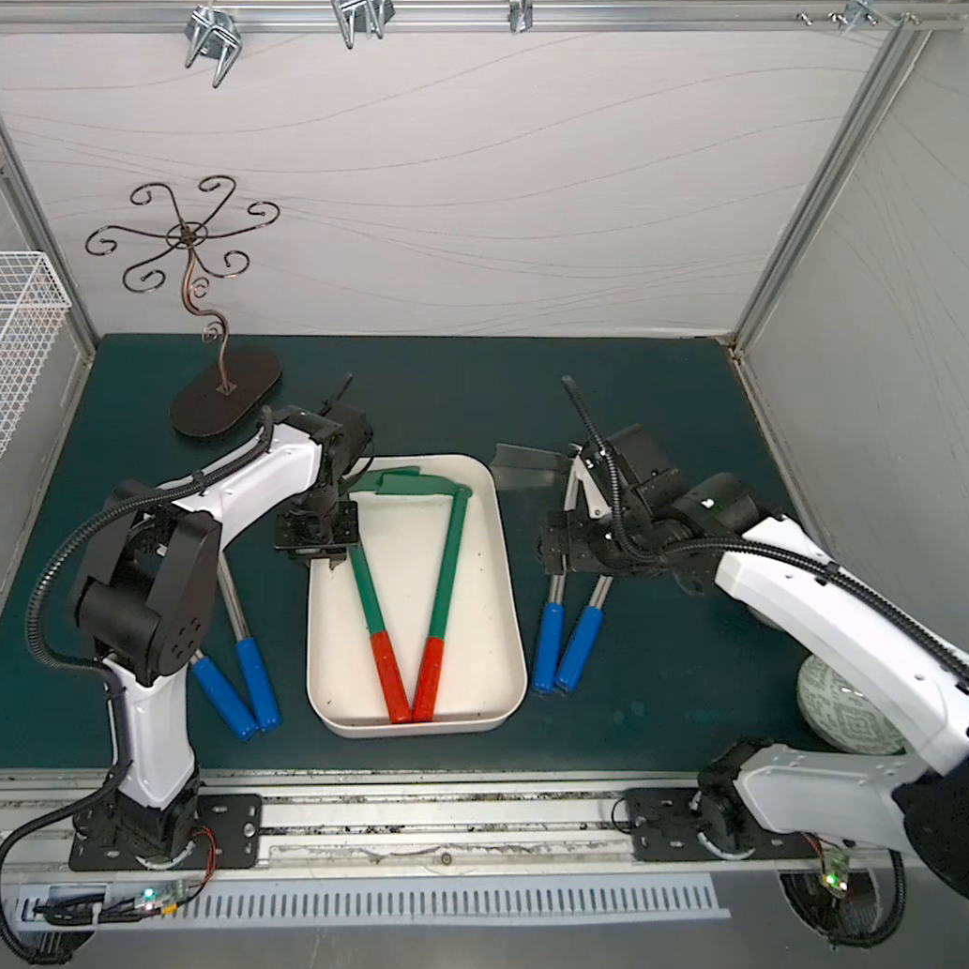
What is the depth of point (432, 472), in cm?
101.3
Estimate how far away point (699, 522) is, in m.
0.544
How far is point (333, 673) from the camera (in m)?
0.856
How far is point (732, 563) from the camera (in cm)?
52.5
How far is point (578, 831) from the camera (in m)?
0.767
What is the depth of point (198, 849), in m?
0.735
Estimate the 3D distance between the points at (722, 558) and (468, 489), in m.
0.499
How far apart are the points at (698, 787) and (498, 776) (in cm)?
22.1
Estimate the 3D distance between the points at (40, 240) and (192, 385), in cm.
31.8
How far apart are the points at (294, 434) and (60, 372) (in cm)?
73.3
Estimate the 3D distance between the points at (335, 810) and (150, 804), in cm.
23.2
